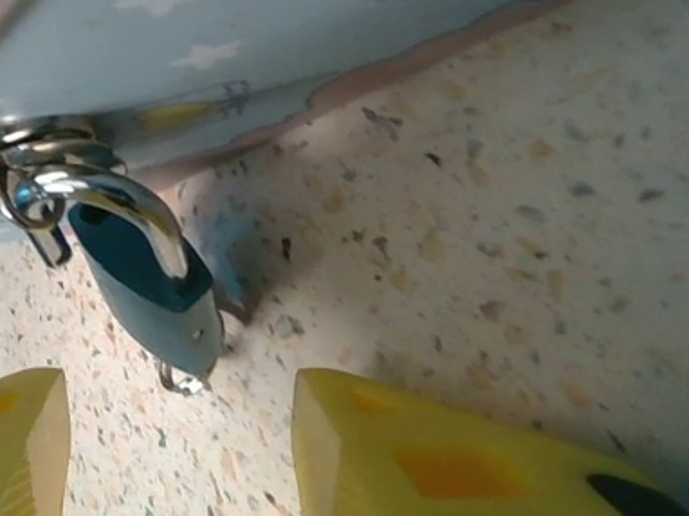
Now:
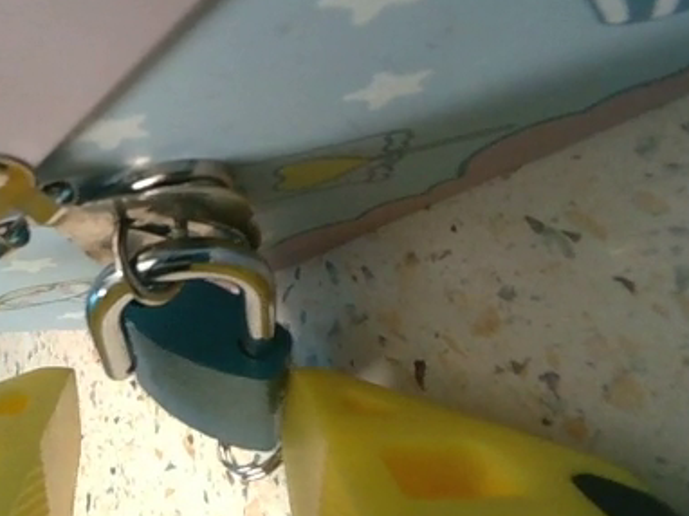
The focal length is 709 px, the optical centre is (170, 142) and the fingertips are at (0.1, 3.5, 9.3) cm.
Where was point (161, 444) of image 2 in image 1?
[87, 333]
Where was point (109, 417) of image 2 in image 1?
[42, 316]
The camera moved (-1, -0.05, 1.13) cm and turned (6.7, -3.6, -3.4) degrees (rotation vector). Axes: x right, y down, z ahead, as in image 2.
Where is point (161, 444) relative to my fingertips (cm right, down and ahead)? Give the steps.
Match in image 1: (87, 333)
Lens distortion: small
Corrected for the turn = (87, 333) rotated by (-6.7, 3.6, 3.4) degrees = (116, 420)
Shift in x = 116 - 161 = -45 px
Pixels from centre = 116 - 170 = -54 px
Depth = (focal length * move right - pixels from centre * move ahead) / shift = (709 * (-1) - (-54) * 1.13) / (-45) = (-709 - (-61.02)) / (-45) = -647.98 / (-45) = 14.4 cm
Right of the camera = (x - centre x) * depth / focal length = (161 - 170) * 14.4 / 709 = -0.2 cm
Down from the camera = (y - centre y) * depth / focal length = (444 - 142) * 14.4 / 709 = 6.1 cm
From the fingertips = (right, down, depth) - fingertips = (-0.2, 6.1, 14.4) - (0.1, 3.5, 9.3) = (-0.3, 2.6, 5.1) cm
Between the fingers? no
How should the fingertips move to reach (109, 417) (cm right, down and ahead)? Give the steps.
Match in image 1: (42, 316)
Lens distortion: small
Corrected for the turn = (42, 316) rotated by (-6.7, 3.6, 3.4) degrees = (71, 398)
Shift in x = 71 - 109 = -38 px
Pixels from centre = 71 - 170 = -99 px
Depth = (focal length * move right - pixels from centre * move ahead) / shift = (709 * (-1) - (-99) * 1.13) / (-38) = (-709 - (-111.87)) / (-38) = -597.13 / (-38) = 15.7 cm
Right of the camera = (x - centre x) * depth / focal length = (109 - 170) * 15.7 / 709 = -1.4 cm
Down from the camera = (y - centre y) * depth / focal length = (417 - 142) * 15.7 / 709 = 6.1 cm
From the fingertips = (right, down, depth) - fingertips = (-1.4, 6.1, 15.7) - (0.1, 3.5, 9.3) = (-1.5, 2.6, 6.4) cm
Between the fingers? no
